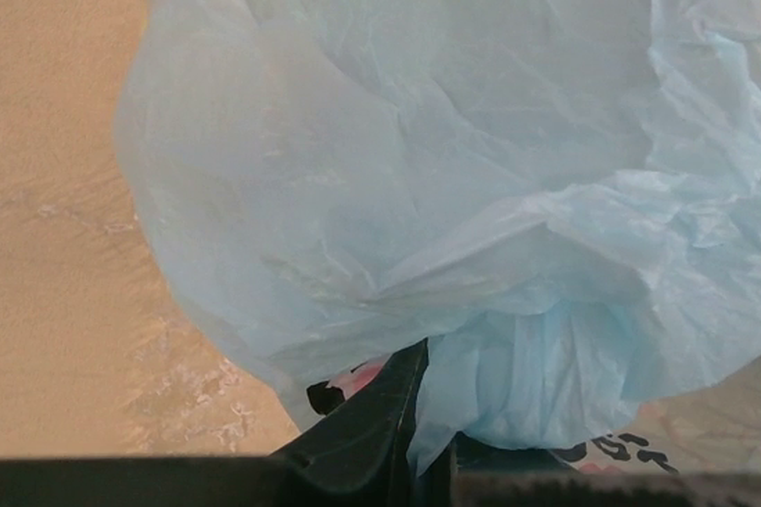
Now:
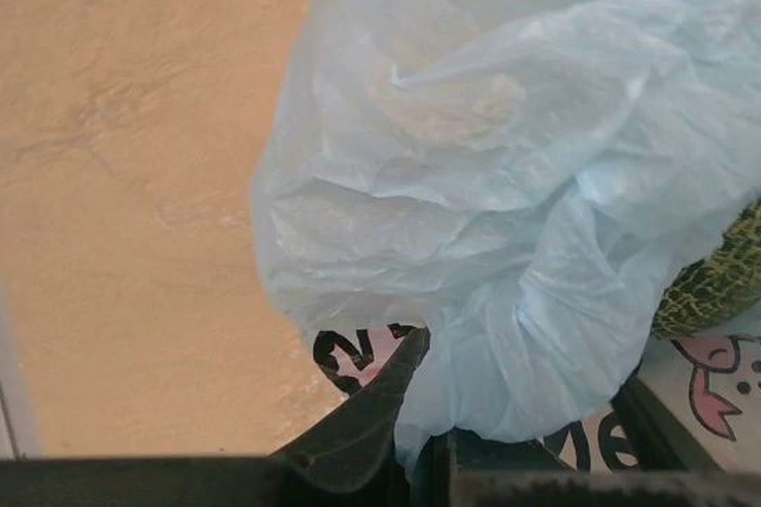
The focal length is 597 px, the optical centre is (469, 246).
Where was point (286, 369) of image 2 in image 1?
[133, 372]
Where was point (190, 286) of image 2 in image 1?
[6, 285]
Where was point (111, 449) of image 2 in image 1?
out of view
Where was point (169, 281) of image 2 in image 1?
out of view
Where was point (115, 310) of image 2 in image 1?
out of view
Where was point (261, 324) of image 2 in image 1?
[98, 325]
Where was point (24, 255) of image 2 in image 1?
out of view
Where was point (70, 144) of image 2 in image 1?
out of view
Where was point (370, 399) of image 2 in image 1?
on the gripper
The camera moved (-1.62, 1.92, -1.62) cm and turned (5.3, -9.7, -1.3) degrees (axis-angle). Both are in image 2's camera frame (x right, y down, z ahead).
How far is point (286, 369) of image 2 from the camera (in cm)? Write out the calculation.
In image 1: (133, 372)
Lens distortion: small
With the camera's turn undone = (133, 372) rotated by (-5.3, 9.7, 1.3) degrees = (247, 413)
Parallax in y = 413 - 369 = 44 px
Pixels from centre = 413 - 246 = 167 px
Depth = (focal length * move down - pixels from centre * move ahead) / parallax = (597 * 1.92 - 167 * (-1.62)) / 44 = (1146.24 - (-270.54)) / 44 = 1416.78 / 44 = 32.2 cm
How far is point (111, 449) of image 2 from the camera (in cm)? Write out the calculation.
In image 1: out of view, so can't triangulate
Depth ~ 33.1 cm
